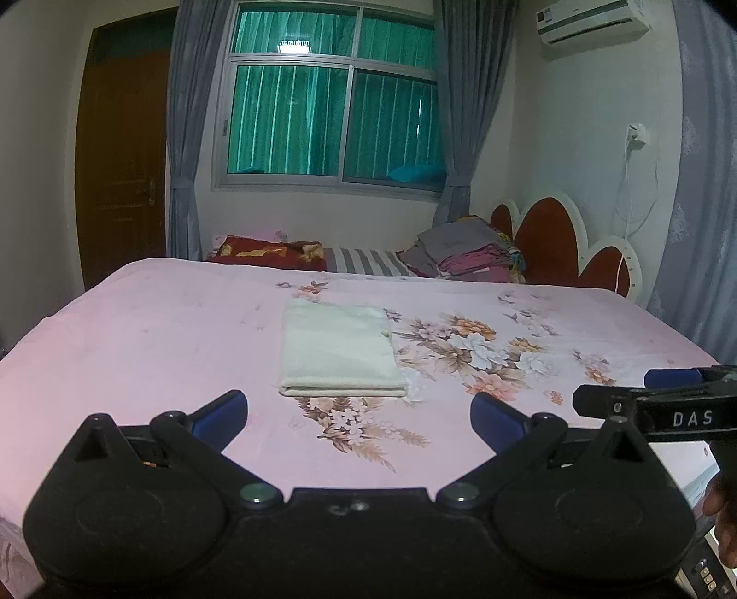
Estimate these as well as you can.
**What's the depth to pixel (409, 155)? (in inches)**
Roughly 87.8 inches from the viewpoint.

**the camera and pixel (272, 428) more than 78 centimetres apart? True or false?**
False.

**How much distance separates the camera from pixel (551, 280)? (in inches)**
Roughly 65.0 inches.

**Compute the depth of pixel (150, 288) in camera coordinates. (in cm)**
I'd say 66.7 centimetres.

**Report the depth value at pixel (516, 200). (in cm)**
It's about 208.3 centimetres away.

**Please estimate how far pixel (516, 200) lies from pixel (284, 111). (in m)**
Around 1.684 metres, point to point.

